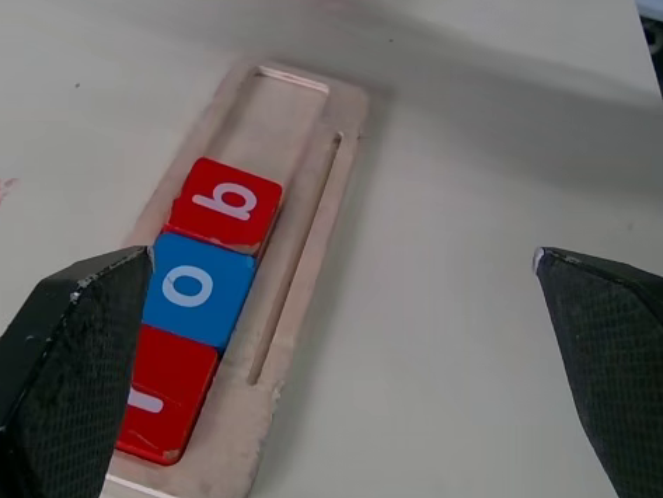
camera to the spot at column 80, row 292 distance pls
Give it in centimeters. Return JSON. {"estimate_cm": 7.1}
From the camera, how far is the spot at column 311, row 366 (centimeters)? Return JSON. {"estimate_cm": 16.1}
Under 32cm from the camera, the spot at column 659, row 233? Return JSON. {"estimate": true}
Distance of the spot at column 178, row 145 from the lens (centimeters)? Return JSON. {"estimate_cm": 19.4}
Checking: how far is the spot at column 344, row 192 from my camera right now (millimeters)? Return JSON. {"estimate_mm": 196}
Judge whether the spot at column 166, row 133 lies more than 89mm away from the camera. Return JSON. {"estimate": true}
